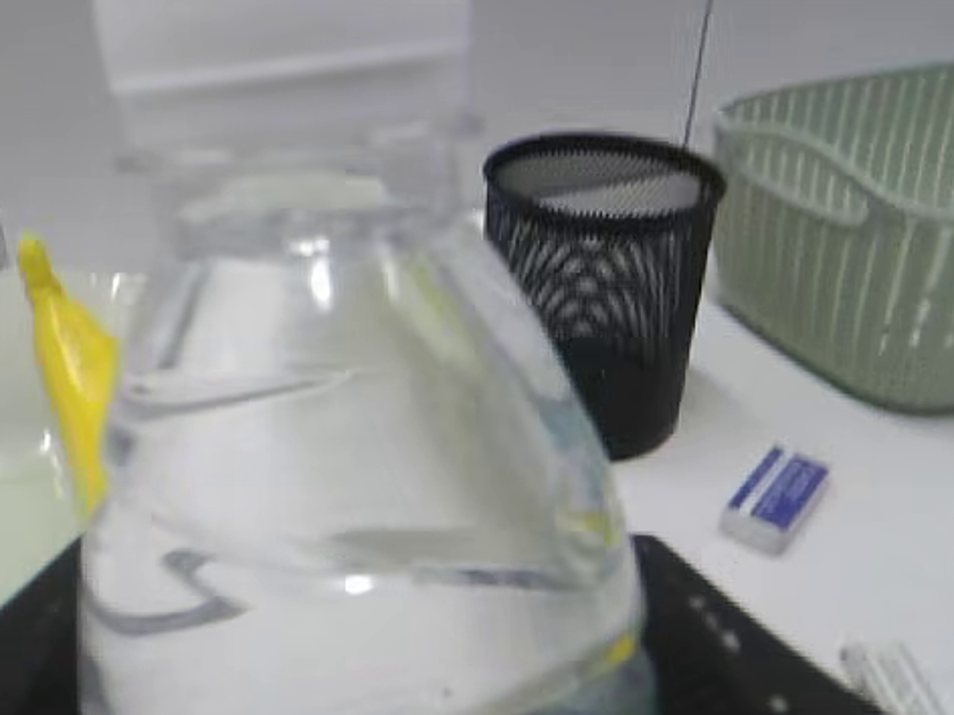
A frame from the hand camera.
Operator: Tapping the blue-and-white eraser on its left edge sends it which way, toward the centre or away from the centre of the image?
Robot: away from the centre
Operator: In a left-right flipped copy of this image, is the gripper to the right or left of the blue-and-white eraser?
Robot: right
Operator: Someone sees this photo reflected in a mirror. Which half, right or left, should they look at to find the basket at (x=855, y=219)?
Robot: left
